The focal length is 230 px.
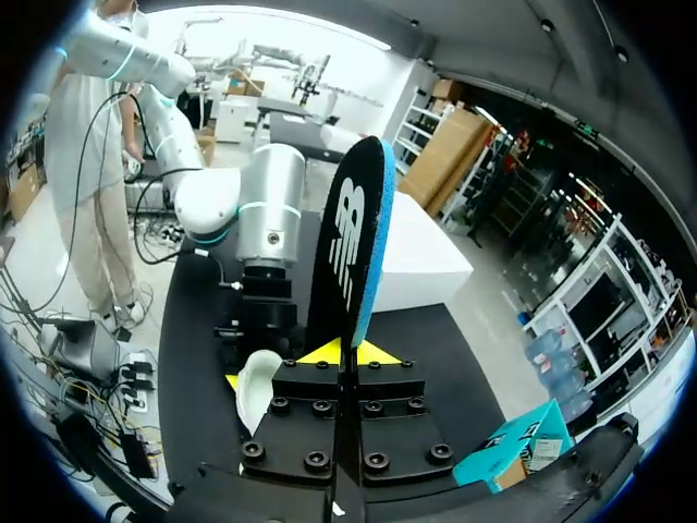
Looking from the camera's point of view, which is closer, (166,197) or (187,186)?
(187,186)

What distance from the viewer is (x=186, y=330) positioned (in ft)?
1.05

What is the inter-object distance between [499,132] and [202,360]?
11.918ft

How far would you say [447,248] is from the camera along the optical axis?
611 mm

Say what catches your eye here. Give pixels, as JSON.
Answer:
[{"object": "insole", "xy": [351, 234]}]

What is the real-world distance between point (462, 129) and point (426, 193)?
1.16 m

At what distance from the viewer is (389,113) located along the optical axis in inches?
160.18

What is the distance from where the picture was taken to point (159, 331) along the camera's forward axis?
85.3 centimetres

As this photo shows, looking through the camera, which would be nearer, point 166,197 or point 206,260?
point 206,260

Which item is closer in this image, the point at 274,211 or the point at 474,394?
the point at 274,211

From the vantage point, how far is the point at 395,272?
0.42 meters

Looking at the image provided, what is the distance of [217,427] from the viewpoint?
22.9 cm

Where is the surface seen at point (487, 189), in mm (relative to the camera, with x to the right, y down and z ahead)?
(2065, -1027, 2936)

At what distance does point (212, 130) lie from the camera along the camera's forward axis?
2.88 meters

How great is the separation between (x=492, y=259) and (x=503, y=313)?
1.23 m

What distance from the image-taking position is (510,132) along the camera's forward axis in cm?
243.8

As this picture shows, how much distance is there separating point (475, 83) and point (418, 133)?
1670 millimetres

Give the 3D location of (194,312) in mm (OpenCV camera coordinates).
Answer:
(-292, 103, 352)
